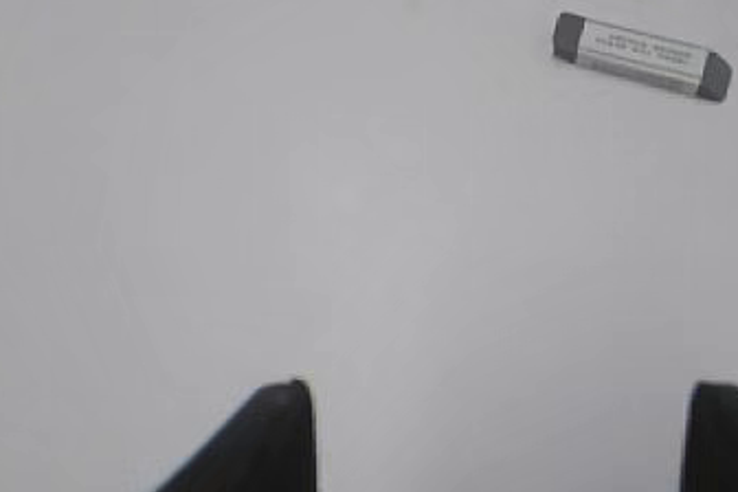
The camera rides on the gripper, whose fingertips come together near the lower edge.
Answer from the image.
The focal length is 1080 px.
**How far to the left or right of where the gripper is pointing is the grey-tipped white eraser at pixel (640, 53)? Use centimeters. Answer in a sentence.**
The lateral shift required before the jaws line up with the grey-tipped white eraser at pixel (640, 53) is 5.5 cm to the right.

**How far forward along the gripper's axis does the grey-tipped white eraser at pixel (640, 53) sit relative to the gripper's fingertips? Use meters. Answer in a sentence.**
Only counting the approach direction, the grey-tipped white eraser at pixel (640, 53) is forward of the fingertip plane by 0.276 m.

